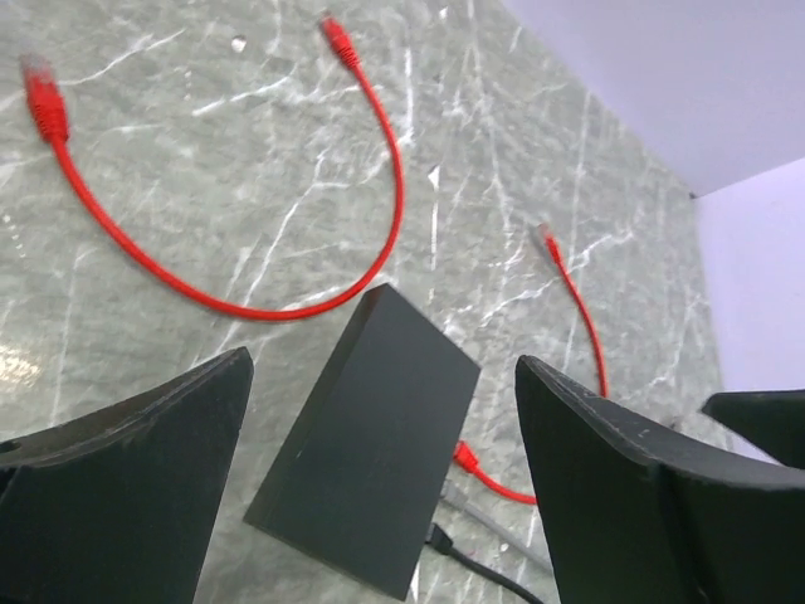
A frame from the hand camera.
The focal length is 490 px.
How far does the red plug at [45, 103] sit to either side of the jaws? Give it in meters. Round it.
0.16 meters left to line up with the red plug at [45, 103].
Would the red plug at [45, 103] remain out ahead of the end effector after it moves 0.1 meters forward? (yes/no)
Yes.
